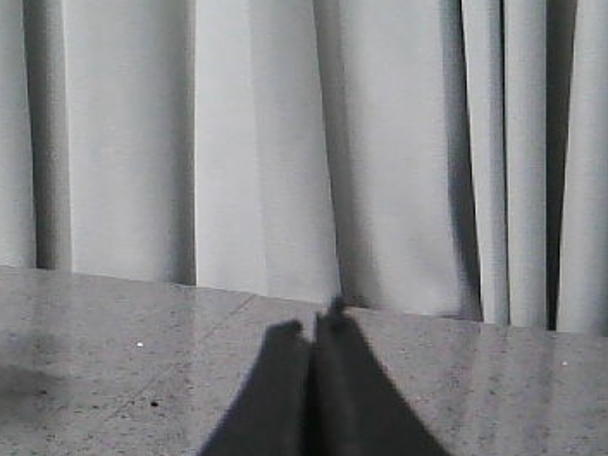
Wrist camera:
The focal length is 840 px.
1. The spot at (193, 257) nearer to the lens than the spot at (491, 33)?
no
2. From this vantage point, how far off is the spot at (57, 264) (cm)? Answer in a sentence.
The camera is separated from the spot at (57, 264) by 80.6 cm.
3. Tell me which of the spot at (147, 76) and the spot at (538, 355) sits nearer to the lens. Answer in a sentence.
Between the spot at (147, 76) and the spot at (538, 355), the lens is nearest to the spot at (538, 355).
